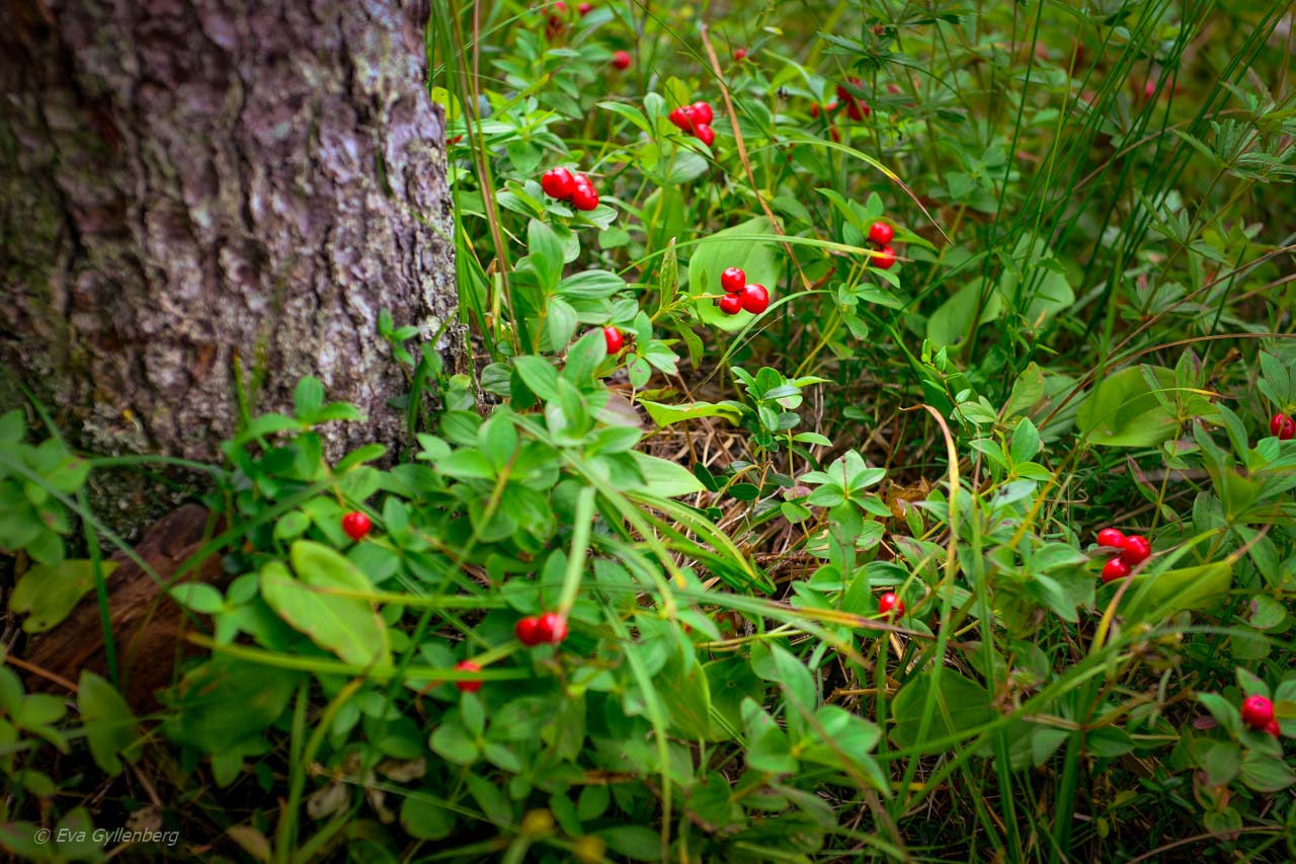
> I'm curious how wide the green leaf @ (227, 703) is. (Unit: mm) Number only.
24
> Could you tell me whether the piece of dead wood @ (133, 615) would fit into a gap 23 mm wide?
no
